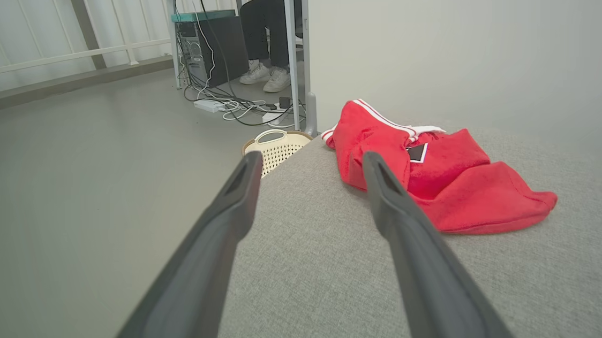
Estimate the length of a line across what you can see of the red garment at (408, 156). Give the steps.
Actual size ≈ 24.6 cm
Edges: (339, 121), (536, 223)
Size in pixels = sqrt((536 - 339)^2 + (223 - 121)^2) = 222 px
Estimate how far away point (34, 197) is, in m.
1.003
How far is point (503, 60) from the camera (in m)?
0.635
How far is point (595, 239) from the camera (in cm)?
22.4
